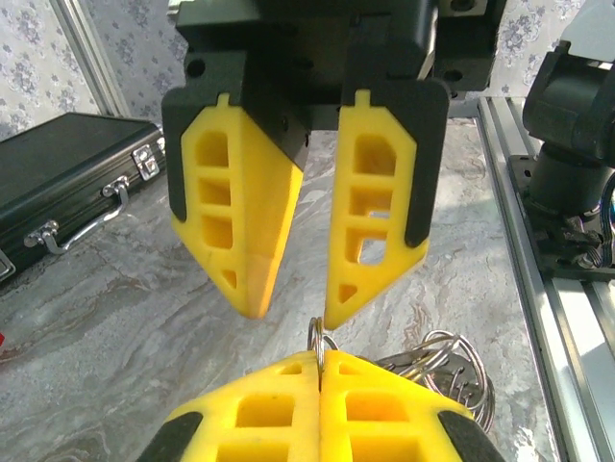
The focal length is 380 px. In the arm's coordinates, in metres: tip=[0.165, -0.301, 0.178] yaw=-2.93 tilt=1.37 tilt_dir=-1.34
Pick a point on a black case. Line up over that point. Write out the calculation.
Black case: at (67, 184)
Going straight down, the gripper lands: below the picture
Error right in the picture ≈ -0.276 m
Error up in the picture ≈ 0.291 m
Picture right, in the arm's axes = (cos(yaw), sin(yaw)) = (cos(-2.93), sin(-2.93)) = (-0.978, -0.210)
Picture up, in the arm's axes = (-sin(yaw), cos(yaw)) = (0.210, -0.978)
Move = error right × picture right + error up × picture up = -0.276 × (-0.978, -0.210) + 0.291 × (0.210, -0.978) = (0.331, -0.227) m
Target = tip + move = (0.165, -0.301) + (0.331, -0.227) = (0.496, -0.528) m
Length of the move = √(0.331² + (-0.227)²) = 0.401 m
Lined up before moving (within 0.02 m)? 0.401 ≥ 0.02, so no
